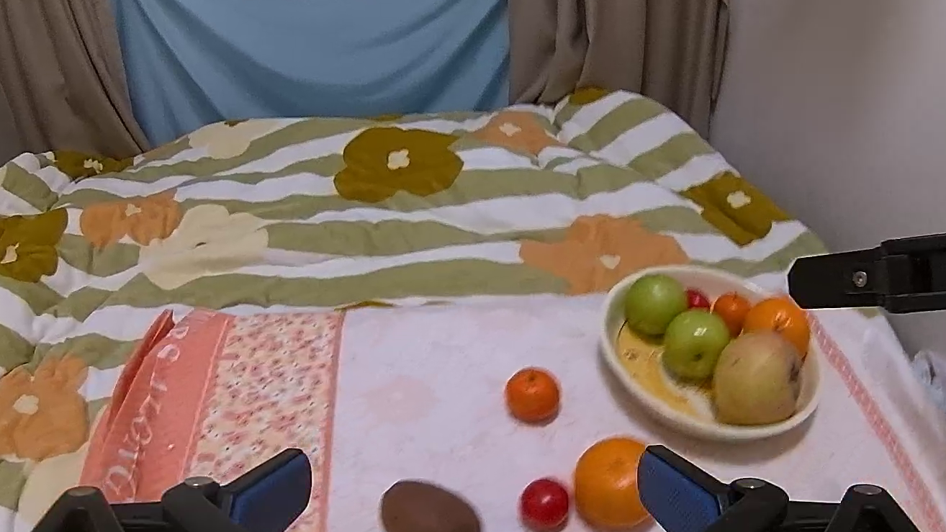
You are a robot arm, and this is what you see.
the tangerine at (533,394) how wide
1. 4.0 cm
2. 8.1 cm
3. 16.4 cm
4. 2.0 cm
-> 1
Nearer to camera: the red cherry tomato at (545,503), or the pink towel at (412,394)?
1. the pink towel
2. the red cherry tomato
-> 2
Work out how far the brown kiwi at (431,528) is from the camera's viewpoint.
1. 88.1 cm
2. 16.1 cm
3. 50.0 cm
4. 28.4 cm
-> 4
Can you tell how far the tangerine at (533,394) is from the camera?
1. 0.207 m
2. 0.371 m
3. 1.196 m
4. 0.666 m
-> 2
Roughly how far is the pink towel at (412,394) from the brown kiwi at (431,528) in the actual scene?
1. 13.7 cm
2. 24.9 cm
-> 1
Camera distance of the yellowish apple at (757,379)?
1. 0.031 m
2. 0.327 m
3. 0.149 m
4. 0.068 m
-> 2
